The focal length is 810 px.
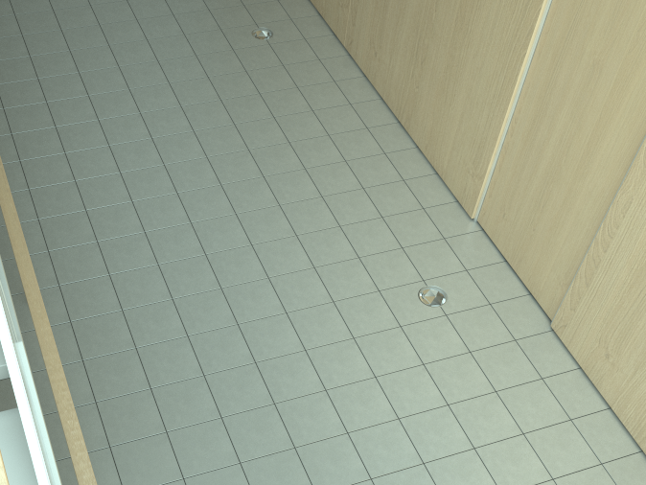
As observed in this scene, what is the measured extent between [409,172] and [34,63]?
312 cm

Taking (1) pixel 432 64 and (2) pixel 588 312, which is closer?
(2) pixel 588 312

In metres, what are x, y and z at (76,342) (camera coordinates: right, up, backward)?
(-1.47, -0.58, -4.79)

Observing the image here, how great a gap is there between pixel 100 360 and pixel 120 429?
521 mm

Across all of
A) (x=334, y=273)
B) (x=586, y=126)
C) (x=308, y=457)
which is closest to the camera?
(x=308, y=457)

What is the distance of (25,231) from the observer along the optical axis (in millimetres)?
5451

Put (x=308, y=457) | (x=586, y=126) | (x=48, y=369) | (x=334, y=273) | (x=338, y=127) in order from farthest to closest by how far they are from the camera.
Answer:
1. (x=338, y=127)
2. (x=334, y=273)
3. (x=586, y=126)
4. (x=308, y=457)
5. (x=48, y=369)

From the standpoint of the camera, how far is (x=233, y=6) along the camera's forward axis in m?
7.82

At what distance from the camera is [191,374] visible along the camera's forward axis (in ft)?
15.5

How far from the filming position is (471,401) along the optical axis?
4.79m

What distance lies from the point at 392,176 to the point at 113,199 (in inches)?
79.4

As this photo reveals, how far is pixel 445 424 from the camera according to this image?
183 inches

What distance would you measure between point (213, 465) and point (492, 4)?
3.23 metres

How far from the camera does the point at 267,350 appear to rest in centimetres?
491

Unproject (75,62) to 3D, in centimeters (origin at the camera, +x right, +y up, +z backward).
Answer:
(-200, 140, -694)

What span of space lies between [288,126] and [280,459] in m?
3.04

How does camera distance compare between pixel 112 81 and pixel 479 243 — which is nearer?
pixel 479 243

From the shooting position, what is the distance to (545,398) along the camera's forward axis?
16.0ft

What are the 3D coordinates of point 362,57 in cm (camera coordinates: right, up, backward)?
(31, 144, -718)

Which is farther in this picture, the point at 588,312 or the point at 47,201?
the point at 47,201

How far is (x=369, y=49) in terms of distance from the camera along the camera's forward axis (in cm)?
705

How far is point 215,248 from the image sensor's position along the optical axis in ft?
18.1

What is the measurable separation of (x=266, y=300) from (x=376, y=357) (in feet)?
2.62
